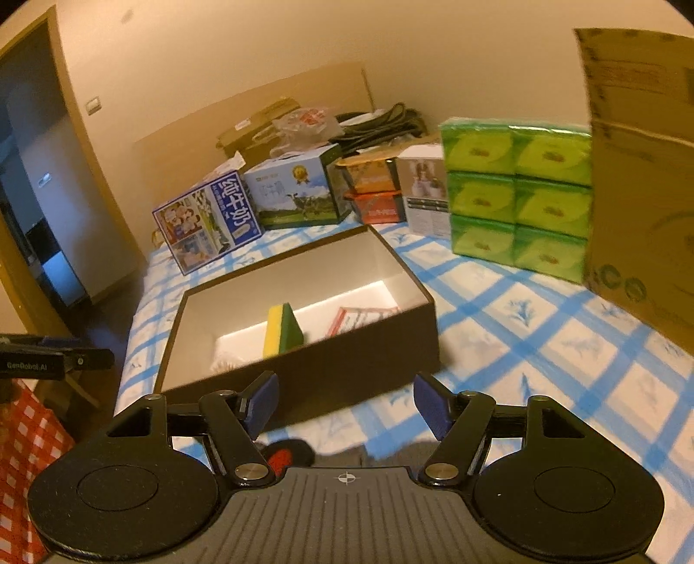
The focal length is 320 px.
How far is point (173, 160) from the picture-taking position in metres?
1.354

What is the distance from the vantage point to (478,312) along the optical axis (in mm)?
463

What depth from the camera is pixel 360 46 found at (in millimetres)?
1416

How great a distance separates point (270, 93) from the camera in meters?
1.417

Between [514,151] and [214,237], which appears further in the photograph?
[214,237]

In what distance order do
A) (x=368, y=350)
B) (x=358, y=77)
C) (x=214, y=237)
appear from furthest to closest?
(x=358, y=77), (x=214, y=237), (x=368, y=350)

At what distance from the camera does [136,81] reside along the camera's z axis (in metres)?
1.116

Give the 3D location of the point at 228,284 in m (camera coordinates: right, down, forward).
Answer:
(-0.203, -0.027, 0.531)

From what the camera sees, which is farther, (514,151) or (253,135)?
(253,135)

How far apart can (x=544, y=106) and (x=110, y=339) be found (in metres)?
2.790

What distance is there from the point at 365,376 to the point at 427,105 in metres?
1.400

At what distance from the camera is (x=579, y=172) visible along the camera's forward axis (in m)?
0.353

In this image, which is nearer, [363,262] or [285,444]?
[285,444]

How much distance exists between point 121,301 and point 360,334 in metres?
2.836

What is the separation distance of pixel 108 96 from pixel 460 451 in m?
1.955

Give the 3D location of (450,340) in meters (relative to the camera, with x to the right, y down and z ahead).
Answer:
(0.144, 0.057, 0.436)

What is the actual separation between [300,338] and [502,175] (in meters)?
0.418

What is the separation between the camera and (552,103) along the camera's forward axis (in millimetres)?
733

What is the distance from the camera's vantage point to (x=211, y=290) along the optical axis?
52.8 centimetres

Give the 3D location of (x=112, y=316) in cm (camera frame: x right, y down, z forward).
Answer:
(-196.5, 13.4, 219.1)

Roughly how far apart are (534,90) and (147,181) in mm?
1740

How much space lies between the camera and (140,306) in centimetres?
83.0

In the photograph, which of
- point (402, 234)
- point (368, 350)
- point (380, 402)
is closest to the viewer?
point (368, 350)
